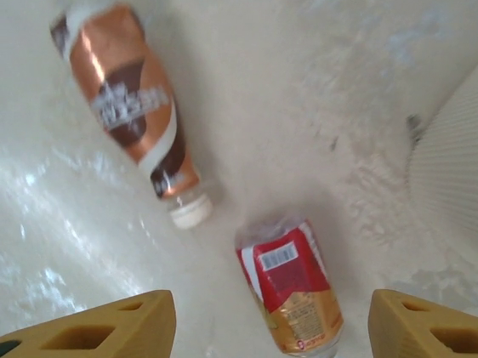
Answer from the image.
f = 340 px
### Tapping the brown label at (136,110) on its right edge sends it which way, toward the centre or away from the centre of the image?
away from the centre

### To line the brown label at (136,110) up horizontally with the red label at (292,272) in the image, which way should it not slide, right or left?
left

